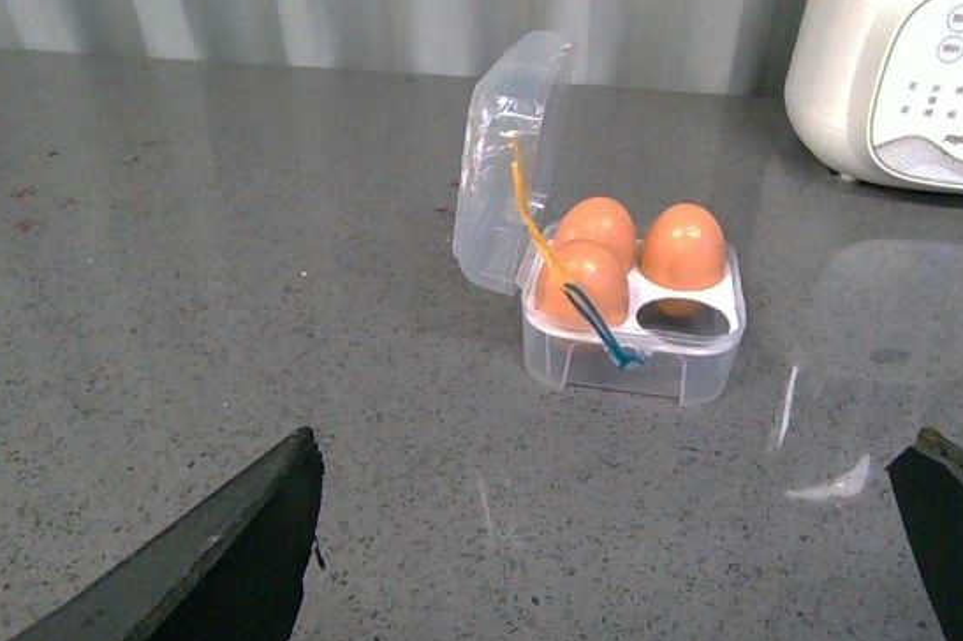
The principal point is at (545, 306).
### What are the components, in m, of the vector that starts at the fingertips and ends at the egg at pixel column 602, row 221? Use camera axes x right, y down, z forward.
(0.019, -0.062, 0.230)

